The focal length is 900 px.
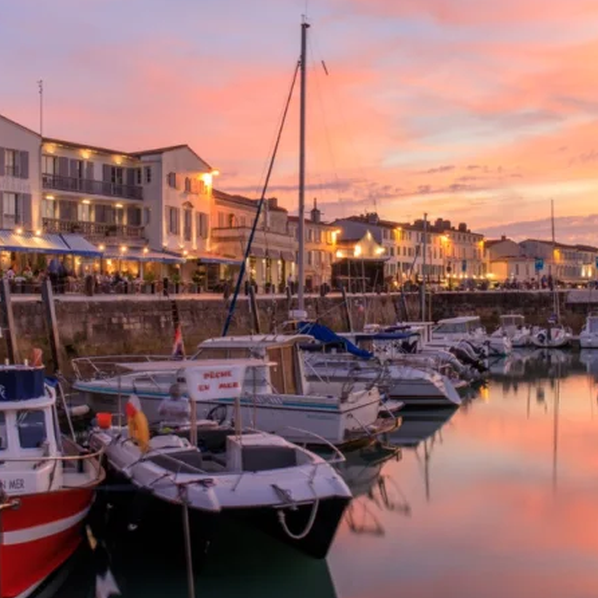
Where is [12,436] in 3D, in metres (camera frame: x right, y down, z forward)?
(-4.37, 2.10, 13.77)

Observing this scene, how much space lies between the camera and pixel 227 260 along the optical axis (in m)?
57.2

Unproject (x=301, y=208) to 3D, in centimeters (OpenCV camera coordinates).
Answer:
(7, -304, 3007)

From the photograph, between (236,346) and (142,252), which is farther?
(142,252)

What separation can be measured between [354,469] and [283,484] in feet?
29.5

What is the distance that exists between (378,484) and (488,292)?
5823 cm

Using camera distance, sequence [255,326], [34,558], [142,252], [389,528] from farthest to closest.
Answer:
[142,252] > [255,326] > [389,528] > [34,558]

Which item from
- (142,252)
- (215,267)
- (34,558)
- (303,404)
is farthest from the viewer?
(215,267)

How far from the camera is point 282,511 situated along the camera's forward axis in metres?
13.6

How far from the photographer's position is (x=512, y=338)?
65114 millimetres

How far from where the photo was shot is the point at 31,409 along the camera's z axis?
14.0 m

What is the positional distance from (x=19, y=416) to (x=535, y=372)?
39.6m

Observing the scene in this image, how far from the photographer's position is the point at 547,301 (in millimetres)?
75882

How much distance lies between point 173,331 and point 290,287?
51.3 feet

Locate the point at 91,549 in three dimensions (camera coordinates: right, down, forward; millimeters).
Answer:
(-3678, 4442, 16004)

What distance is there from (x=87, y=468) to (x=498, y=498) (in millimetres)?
9516

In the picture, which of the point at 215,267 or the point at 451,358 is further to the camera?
the point at 215,267

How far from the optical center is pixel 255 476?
14.0 metres

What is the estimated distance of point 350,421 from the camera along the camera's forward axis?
76.8ft

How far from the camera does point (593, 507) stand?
1895cm

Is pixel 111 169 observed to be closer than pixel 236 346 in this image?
No

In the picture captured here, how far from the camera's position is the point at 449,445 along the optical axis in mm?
26515

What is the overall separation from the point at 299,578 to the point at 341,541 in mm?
2245
